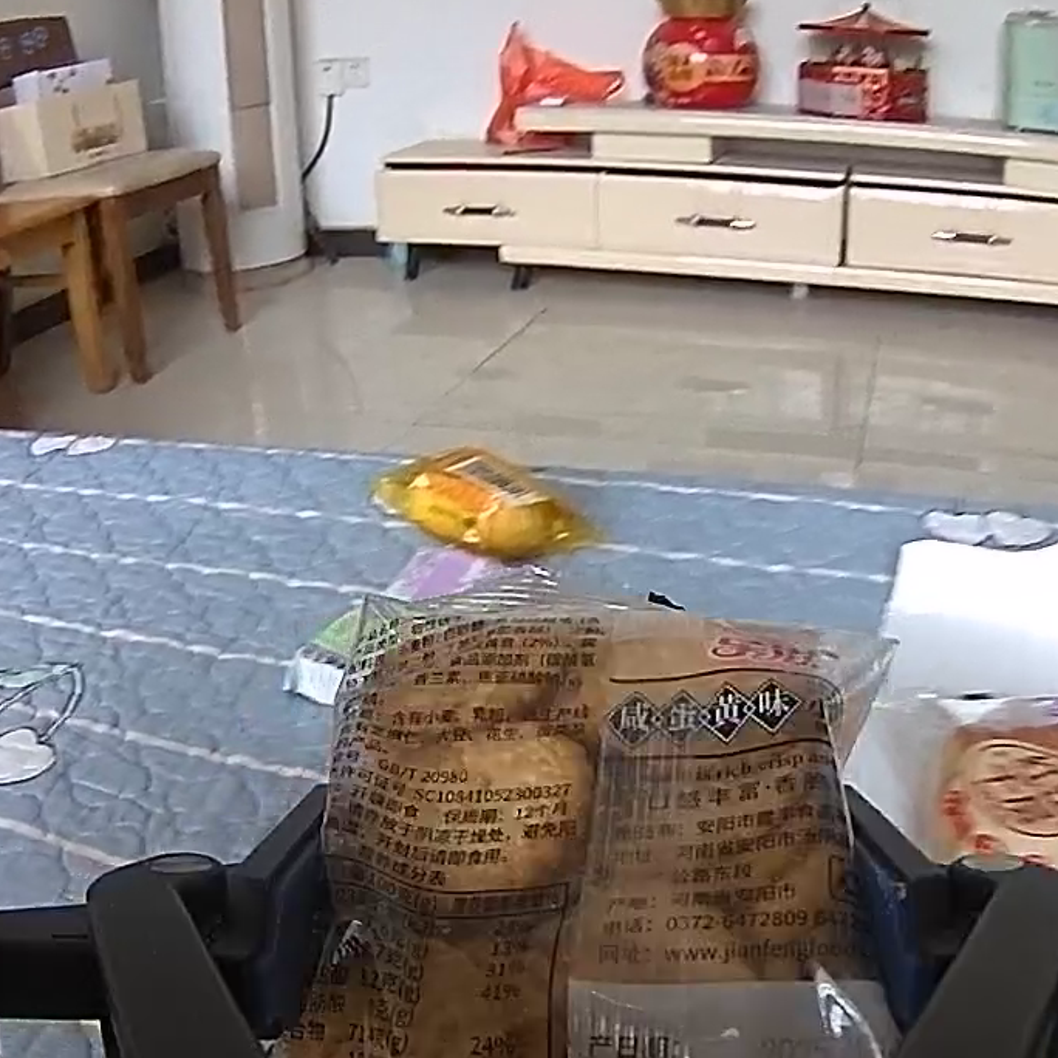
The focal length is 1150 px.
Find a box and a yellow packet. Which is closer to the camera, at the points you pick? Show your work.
Box: at (75, 129), depth ≈ 213.8 cm
Yellow packet: at (470, 498), depth ≈ 53.3 cm
Compare the depths: 53.3 < 213.8
Answer: yellow packet
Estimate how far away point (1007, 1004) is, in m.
0.069
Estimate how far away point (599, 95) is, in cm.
261.2
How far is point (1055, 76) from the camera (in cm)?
224.0
